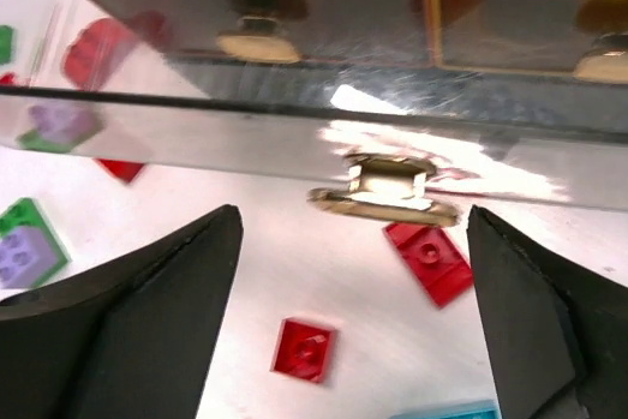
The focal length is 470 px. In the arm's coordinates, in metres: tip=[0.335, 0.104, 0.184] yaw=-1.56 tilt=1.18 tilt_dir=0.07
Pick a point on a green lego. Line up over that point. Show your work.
Green lego: at (1, 35)
Going straight down, the gripper lands at: (401, 262)
Offset right in the picture ~ -0.343 m
Offset up in the picture ~ 0.194 m
Picture right, in the arm's axes = (cos(yaw), sin(yaw)) = (cos(-1.56), sin(-1.56)) = (0.011, -1.000)
Picture up, in the arm's axes = (-sin(yaw), cos(yaw)) = (1.000, 0.011)
Move = offset right * picture right + offset up * picture up = -0.343 * (0.011, -1.000) + 0.194 * (1.000, 0.011) = (0.190, 0.345) m
Goal = tip + move = (0.335, 0.104) + (0.190, 0.345) = (0.525, 0.449) m
Distance to move = sqrt(0.190**2 + 0.345**2) = 0.394 m
Lined up already (within 0.02 m)? 0.394 >= 0.02, so no
